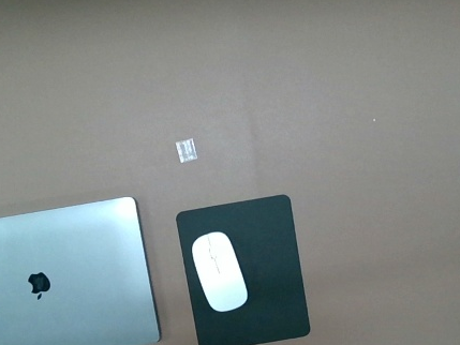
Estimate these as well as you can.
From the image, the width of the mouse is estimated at 6.2 cm.
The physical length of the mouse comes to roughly 11.5 cm.
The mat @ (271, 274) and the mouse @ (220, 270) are 7.4 cm apart.
